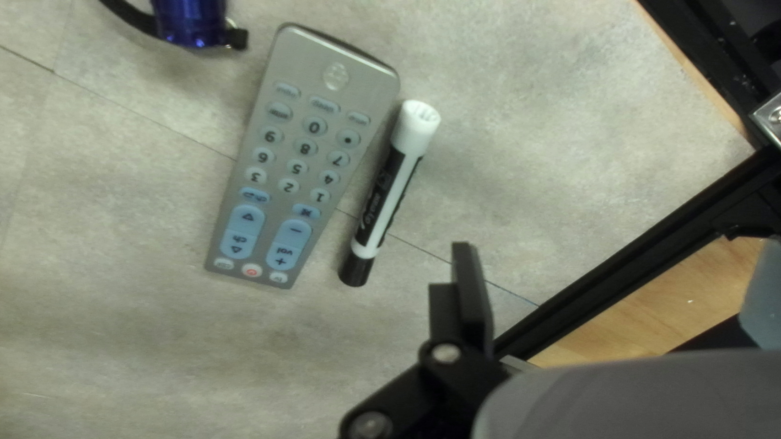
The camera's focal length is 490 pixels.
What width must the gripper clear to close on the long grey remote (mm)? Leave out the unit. 47
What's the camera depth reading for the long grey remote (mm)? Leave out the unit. 189
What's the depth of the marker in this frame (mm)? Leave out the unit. 216
